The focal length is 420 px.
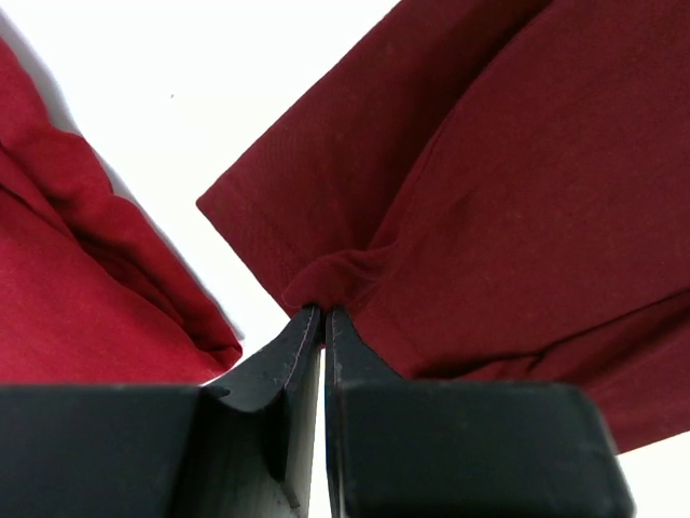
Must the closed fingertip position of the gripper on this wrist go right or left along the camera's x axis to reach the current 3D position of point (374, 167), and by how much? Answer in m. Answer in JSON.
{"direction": "right", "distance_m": 0.020}

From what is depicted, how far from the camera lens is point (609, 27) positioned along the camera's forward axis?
0.499 ft

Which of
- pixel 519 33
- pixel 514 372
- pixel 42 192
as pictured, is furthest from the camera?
pixel 514 372

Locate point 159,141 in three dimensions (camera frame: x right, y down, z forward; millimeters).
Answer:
(-80, -55, 185)

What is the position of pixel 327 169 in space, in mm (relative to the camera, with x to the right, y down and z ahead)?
(-6, -42, 185)

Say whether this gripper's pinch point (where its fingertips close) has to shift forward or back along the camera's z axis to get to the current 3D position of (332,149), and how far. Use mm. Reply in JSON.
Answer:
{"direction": "forward", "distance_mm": 31}

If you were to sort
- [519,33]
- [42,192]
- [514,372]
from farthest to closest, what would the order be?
[514,372] → [42,192] → [519,33]

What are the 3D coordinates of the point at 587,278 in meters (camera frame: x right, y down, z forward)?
(0.118, 0.006, 0.200)

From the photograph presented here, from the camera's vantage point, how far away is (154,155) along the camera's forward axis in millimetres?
188

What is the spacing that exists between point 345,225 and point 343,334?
0.306 ft

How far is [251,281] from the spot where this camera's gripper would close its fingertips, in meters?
0.076

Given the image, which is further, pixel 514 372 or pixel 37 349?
pixel 514 372

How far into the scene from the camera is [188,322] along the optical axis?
8.31 inches

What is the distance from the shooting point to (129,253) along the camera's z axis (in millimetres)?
196

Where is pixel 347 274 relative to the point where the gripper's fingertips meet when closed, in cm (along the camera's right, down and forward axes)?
(0.8, -1.3, 1.3)

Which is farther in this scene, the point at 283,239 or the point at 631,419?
the point at 631,419

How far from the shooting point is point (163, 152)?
187mm

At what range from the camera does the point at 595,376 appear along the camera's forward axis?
215 millimetres

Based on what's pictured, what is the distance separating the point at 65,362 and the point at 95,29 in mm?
141

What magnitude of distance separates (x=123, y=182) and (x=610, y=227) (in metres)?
0.225

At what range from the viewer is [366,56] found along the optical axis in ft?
0.537

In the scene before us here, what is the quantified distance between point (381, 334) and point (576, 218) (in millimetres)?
107

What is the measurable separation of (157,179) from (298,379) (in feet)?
0.485

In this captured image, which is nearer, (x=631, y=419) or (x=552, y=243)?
(x=552, y=243)

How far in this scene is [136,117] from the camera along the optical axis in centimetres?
18.1

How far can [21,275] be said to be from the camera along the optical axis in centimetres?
16.5

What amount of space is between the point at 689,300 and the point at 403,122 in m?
0.162
